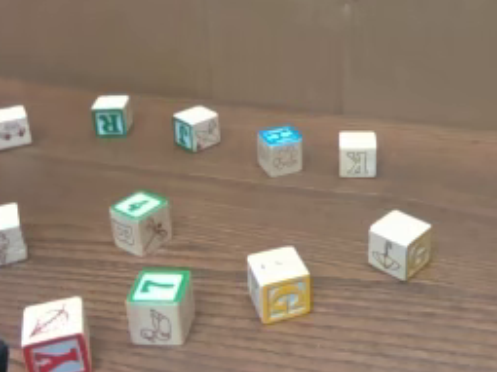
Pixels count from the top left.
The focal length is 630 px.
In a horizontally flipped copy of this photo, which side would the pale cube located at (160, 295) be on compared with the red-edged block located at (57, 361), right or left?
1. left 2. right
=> 1.
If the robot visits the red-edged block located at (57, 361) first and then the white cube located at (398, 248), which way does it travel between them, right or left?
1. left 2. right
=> 2.
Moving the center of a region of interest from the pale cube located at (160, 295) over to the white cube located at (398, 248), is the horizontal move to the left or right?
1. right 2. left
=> 1.
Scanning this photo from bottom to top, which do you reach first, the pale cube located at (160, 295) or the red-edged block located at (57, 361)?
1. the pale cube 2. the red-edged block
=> 2.
